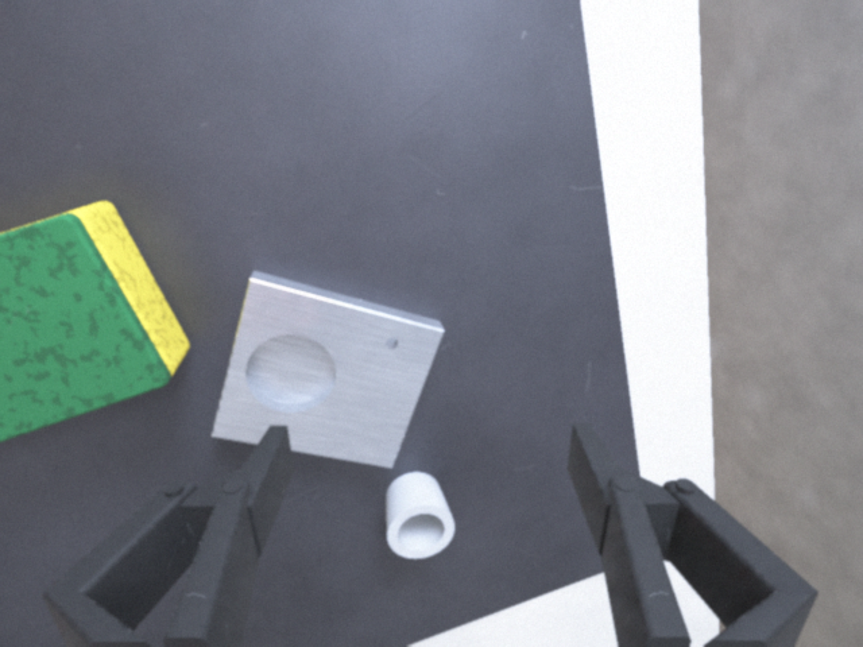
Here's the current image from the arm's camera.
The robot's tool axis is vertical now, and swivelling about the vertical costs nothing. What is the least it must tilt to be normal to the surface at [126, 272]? 89°
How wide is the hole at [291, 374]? 0.04 m
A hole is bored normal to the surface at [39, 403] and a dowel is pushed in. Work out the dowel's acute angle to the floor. 90°
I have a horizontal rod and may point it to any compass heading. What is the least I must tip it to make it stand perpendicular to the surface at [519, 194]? 90°
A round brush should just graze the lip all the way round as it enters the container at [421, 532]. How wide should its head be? 0.02 m
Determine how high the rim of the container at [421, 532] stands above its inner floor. 0.02 m
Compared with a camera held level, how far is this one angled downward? 66°
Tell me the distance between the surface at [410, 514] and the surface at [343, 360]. 0.08 m
